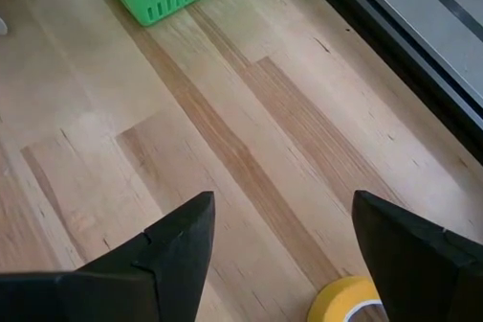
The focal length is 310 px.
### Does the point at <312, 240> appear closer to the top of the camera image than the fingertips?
no

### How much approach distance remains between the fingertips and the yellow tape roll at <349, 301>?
around 2.0cm

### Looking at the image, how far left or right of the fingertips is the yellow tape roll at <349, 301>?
right by 3.4cm

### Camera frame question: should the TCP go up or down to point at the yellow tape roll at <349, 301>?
down

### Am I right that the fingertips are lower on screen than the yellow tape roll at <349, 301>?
no

